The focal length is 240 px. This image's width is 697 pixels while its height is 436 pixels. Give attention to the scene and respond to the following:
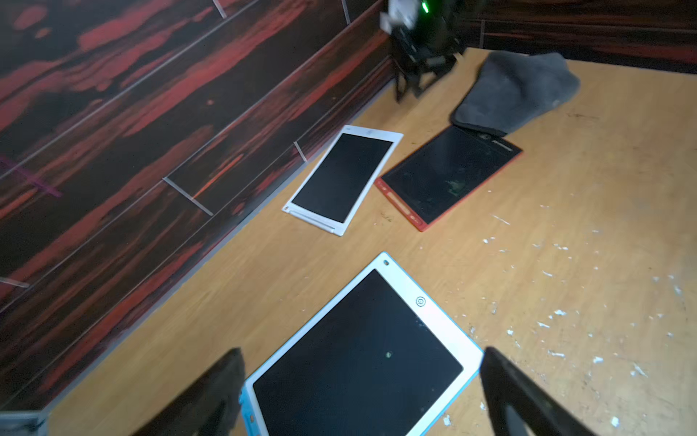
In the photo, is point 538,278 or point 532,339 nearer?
point 532,339

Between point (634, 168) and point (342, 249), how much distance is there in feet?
1.43

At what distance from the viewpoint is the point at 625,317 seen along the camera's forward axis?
0.26 metres

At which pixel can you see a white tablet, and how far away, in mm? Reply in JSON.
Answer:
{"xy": [341, 177], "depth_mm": 500}

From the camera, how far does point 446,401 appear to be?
0.27 meters

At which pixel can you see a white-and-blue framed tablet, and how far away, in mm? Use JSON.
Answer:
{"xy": [339, 384], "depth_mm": 308}

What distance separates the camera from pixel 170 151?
40.1cm

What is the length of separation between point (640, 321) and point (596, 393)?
9.1cm

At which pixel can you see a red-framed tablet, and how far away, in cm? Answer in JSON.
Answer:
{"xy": [449, 173], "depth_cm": 42.5}

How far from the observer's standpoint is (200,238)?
0.49 metres

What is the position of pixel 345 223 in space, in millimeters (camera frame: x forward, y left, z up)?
(434, 20, -6)

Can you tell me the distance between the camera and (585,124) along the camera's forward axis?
1.329 ft

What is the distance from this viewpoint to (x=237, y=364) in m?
0.09

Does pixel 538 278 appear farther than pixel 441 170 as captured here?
No

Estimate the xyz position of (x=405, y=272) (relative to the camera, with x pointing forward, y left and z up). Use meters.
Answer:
(0.356, -0.071, -0.071)

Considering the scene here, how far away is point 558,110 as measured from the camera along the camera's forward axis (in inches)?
17.04

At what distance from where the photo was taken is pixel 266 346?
0.36m

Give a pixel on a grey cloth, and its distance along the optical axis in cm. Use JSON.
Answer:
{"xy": [517, 91], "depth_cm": 44.5}

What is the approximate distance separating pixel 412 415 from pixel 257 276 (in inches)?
12.04

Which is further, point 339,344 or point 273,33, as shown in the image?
point 273,33

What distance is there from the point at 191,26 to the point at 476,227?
0.50 m
